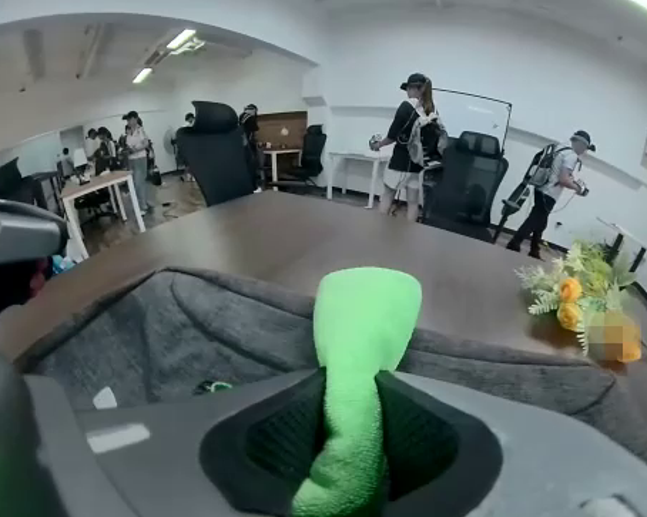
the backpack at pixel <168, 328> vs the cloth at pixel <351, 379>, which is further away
the backpack

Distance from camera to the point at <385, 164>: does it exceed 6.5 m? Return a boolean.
false

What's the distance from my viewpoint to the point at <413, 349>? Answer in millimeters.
122 mm

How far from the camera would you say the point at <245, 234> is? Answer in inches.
16.6 in

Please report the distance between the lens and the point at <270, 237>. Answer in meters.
0.412 m

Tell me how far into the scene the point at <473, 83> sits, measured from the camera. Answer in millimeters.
1826 mm

